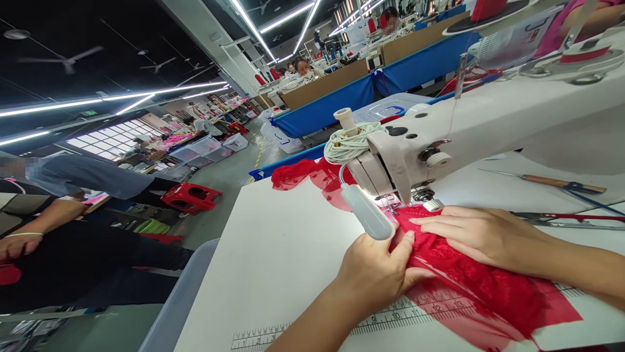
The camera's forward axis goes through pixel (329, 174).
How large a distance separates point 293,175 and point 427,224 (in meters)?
0.410

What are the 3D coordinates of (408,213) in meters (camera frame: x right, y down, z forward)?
(0.144, 0.095, 0.284)

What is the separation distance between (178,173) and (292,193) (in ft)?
16.648

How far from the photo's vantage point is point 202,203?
2.009m

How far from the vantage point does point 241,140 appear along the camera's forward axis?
3644mm

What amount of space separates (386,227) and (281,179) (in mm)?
449

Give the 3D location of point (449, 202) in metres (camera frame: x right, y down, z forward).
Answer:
(0.213, 0.065, 0.277)

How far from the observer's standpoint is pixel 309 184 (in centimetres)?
46.5

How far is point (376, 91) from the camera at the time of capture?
152.4 centimetres

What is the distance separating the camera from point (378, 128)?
0.141 metres

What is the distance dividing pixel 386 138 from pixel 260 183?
0.548 metres

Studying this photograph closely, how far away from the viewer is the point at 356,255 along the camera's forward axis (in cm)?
21.8

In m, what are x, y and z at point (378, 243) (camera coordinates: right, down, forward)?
(0.070, 0.130, 0.222)

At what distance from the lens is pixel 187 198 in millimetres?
1930

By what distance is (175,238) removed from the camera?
195.7 centimetres

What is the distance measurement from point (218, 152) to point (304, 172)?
3943mm

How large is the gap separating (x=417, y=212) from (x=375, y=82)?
5.505 feet

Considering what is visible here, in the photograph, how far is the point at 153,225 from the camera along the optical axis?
6.983 feet
